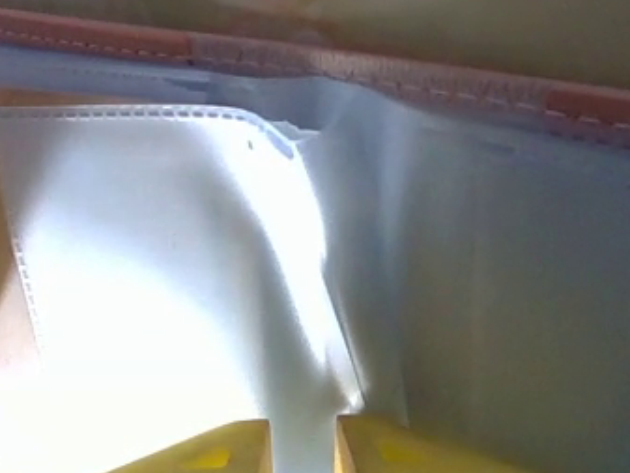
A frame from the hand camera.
Identify whichever of pixel [118, 64] and pixel [15, 320] lies farther from the camera.
Answer:
pixel [15, 320]
Distance of pixel [116, 38] from the lens in millimeters? A rough figure will do.
Answer:
98
Pixel [36, 85] is how far from the camera in millimeters? A rough figure will do.
Answer:
96
